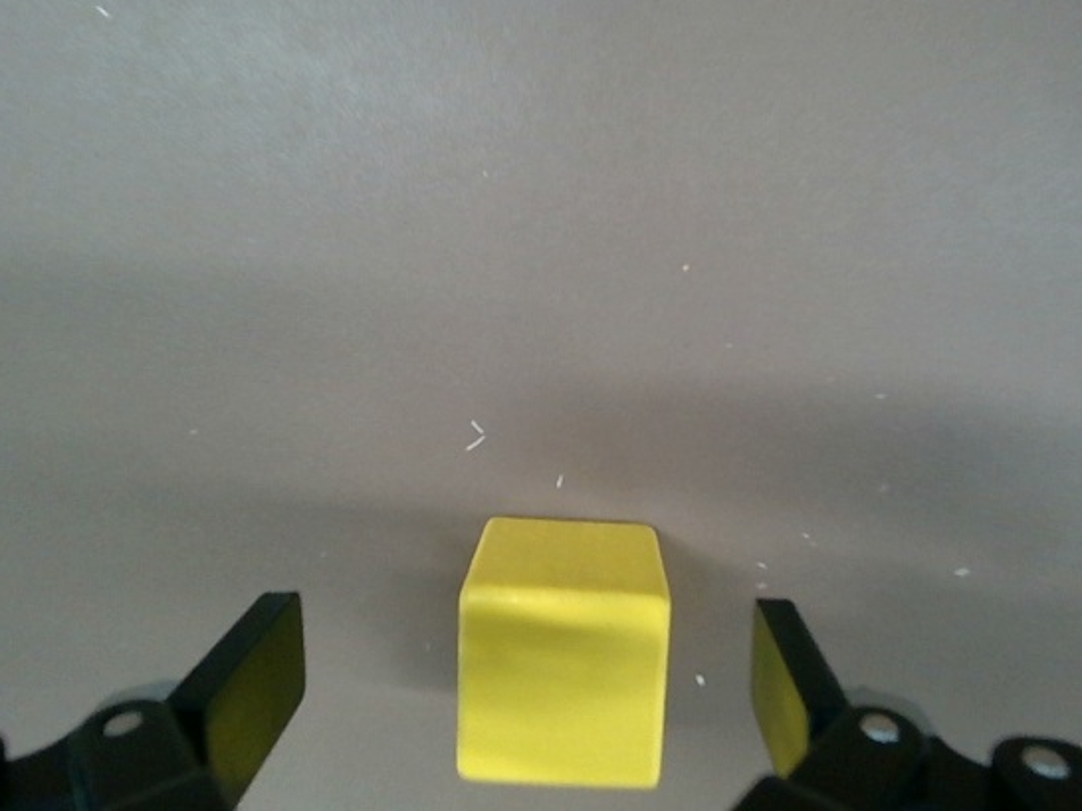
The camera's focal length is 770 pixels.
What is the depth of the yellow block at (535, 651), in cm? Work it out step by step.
Physical span ≈ 5.0 cm
Opposite edges: (458, 647), (668, 658)
Span in the image = √((668 − 458)² + (658 − 647)²) = 210 px
Distance from the camera = focal length × physical span ÷ span in the image = 770 × 5.0 ÷ 210 = 18.3 cm
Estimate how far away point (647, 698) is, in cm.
18.2
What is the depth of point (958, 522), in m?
0.222
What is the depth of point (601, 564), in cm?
19.8
